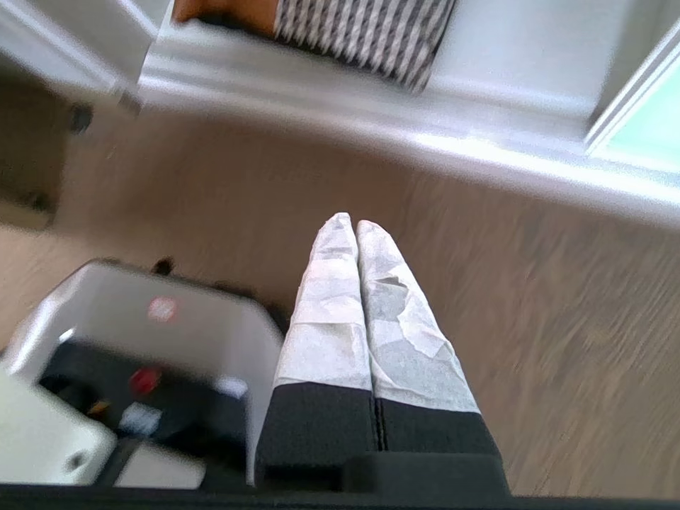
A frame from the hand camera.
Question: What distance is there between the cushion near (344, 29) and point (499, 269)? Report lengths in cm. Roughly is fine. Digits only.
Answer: 41

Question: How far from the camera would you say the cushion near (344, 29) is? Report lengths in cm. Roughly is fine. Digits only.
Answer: 62

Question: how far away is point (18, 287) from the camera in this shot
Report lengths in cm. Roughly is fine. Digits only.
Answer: 88

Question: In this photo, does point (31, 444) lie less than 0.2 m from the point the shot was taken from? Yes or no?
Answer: No

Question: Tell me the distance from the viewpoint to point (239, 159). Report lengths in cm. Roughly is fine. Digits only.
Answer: 81

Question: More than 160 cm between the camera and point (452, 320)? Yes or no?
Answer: No

